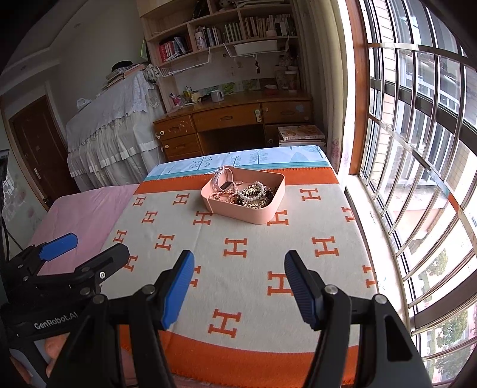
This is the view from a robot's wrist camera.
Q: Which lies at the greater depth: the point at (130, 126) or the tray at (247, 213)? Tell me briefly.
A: The point at (130, 126) is deeper.
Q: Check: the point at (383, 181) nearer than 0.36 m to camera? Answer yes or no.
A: No
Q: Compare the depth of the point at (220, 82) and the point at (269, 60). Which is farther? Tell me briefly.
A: The point at (220, 82) is the more distant one.
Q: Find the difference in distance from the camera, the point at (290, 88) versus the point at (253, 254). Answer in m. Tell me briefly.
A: It's 0.781 m farther away.
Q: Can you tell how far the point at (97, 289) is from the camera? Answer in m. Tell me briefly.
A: About 0.075 m.
